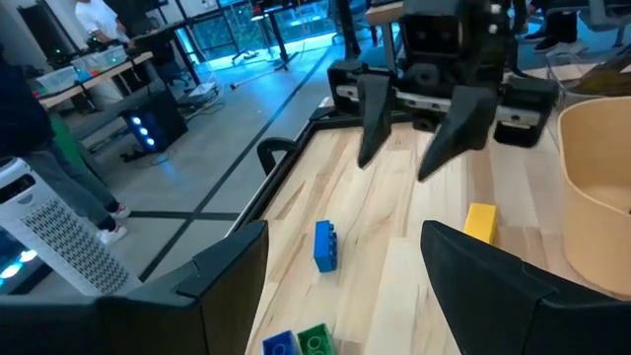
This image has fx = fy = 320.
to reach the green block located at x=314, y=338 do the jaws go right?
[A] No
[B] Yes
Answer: A
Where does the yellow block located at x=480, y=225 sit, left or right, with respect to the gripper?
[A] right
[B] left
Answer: A
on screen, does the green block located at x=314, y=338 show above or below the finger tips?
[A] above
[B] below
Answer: B
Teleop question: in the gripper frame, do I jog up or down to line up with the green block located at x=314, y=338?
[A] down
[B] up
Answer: A
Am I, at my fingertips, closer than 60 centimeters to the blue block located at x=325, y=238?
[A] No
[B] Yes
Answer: B
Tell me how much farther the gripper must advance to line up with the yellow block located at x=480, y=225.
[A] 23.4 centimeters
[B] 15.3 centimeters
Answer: A
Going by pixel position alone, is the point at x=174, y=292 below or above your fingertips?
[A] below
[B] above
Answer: A
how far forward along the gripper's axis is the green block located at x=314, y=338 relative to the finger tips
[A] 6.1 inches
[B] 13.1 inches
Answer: A
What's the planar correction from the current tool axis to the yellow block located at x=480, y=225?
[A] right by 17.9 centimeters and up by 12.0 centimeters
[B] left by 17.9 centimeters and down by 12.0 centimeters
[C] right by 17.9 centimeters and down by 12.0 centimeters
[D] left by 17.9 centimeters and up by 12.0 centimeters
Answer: C
